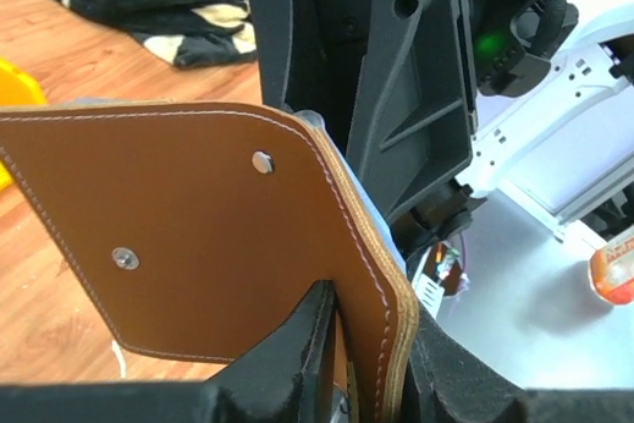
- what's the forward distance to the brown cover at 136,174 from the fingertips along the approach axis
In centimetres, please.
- 2.0 centimetres.
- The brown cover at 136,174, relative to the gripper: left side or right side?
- Left.
